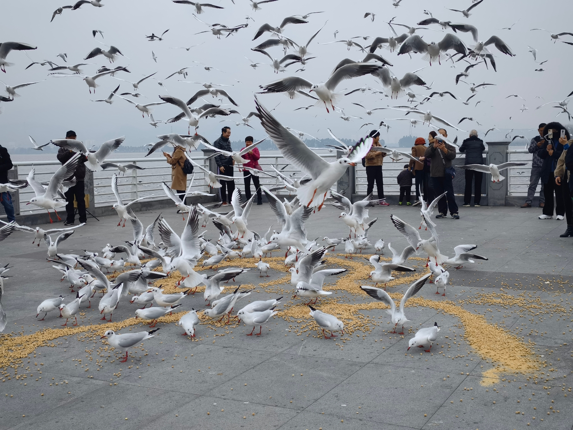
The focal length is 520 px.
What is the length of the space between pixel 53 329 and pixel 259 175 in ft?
42.0

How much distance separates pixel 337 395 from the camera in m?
3.62

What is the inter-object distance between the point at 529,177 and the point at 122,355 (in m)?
13.3

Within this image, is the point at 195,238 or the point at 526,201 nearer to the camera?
the point at 195,238

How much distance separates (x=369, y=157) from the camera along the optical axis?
50.8ft

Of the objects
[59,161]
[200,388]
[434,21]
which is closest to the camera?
[200,388]

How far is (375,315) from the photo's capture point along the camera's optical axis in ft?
18.1

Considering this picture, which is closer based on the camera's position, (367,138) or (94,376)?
(94,376)

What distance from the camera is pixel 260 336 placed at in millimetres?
4984

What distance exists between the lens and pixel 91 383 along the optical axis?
400cm

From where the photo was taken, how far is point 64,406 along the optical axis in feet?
11.8

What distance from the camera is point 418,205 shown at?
611 inches

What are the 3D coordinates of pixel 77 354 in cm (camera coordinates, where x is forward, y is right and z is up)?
(463, -187, -125)

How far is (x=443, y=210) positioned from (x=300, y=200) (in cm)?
691

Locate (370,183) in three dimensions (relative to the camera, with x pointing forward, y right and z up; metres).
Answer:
(15.85, 2.57, 0.96)

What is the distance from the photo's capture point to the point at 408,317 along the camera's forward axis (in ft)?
17.5

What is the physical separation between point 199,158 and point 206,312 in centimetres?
1268

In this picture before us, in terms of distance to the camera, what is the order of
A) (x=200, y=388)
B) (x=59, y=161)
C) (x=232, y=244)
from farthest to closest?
1. (x=59, y=161)
2. (x=232, y=244)
3. (x=200, y=388)

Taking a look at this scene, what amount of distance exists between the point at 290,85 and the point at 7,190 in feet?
20.9

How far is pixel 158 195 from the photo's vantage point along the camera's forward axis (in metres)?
12.5

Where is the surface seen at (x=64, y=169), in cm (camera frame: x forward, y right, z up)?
(1022, -438, 89)

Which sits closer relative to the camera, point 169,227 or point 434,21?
point 169,227

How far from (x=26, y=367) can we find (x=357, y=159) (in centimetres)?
357
